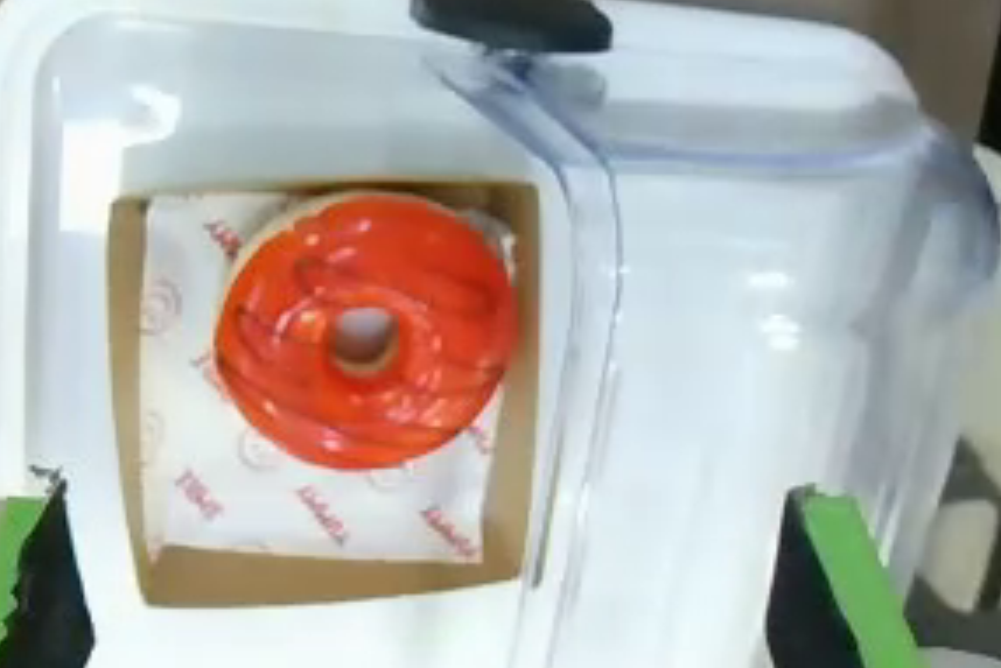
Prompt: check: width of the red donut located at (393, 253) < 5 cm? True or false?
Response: False

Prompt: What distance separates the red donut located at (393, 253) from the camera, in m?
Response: Close to 0.375 m.

